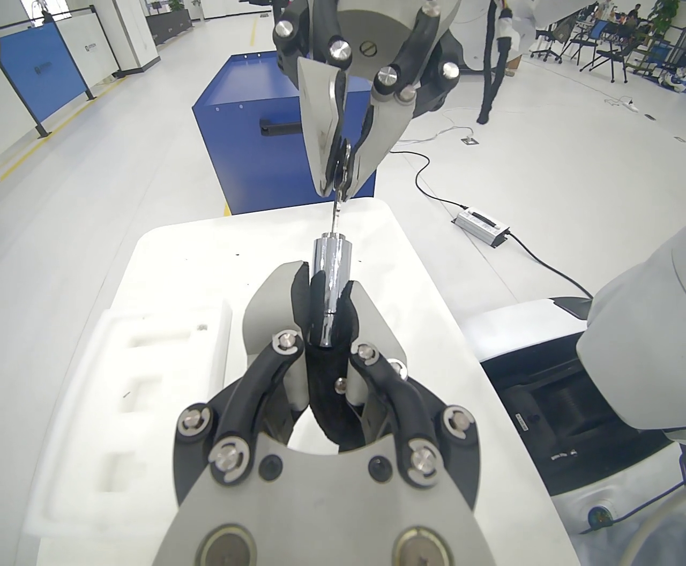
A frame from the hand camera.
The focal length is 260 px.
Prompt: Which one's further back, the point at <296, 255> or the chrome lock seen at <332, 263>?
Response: the point at <296, 255>

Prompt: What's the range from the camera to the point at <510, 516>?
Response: roughly 25.7 cm

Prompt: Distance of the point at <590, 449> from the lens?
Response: roughly 53.1 cm

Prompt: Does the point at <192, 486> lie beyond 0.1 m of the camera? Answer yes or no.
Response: no

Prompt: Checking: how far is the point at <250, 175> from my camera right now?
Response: roughly 62.9 cm

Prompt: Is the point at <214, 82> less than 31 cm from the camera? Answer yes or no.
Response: no

